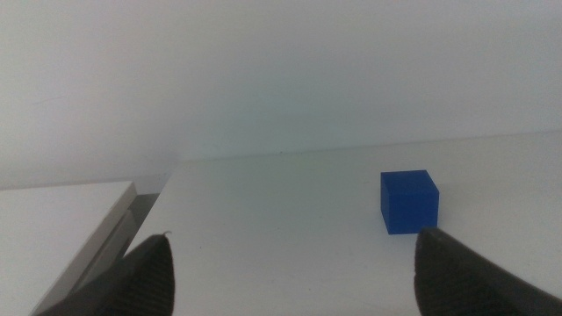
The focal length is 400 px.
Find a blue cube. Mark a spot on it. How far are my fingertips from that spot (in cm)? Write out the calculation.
Where the fingertips would meet: pixel (294, 261), depth ≈ 11.9 cm
Blue cube: pixel (410, 201), depth ≈ 39.8 cm
Forward = object depth − fingertip depth = 39.8 − 11.9 = 27.9 cm
Right of the fingertips ≈ 12.6 cm
Down from the fingertips ≈ 1.2 cm
Distance = √(forward² + right² + down²) = √(27.9² + 12.6² + 1.2²) = 30.6 cm
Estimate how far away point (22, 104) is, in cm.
62.2
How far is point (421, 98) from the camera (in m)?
0.597
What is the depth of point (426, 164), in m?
0.560
